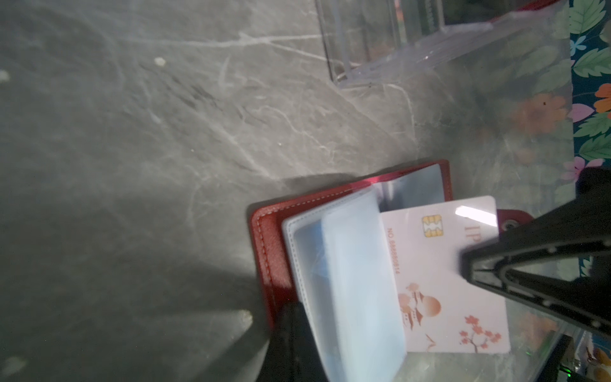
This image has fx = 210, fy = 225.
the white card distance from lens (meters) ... 0.12
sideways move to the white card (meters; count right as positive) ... 0.08
